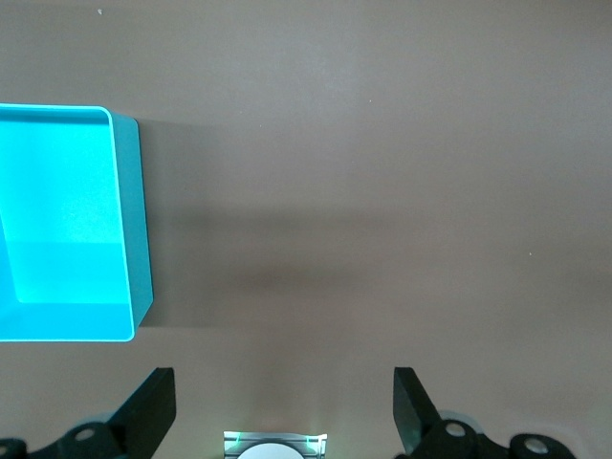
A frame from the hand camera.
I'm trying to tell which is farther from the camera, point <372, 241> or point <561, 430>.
point <561, 430>
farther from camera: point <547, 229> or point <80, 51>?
point <547, 229>
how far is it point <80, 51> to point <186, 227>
about 28.5 cm
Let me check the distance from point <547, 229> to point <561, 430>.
about 42.6 cm
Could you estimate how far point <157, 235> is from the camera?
about 59.1 cm
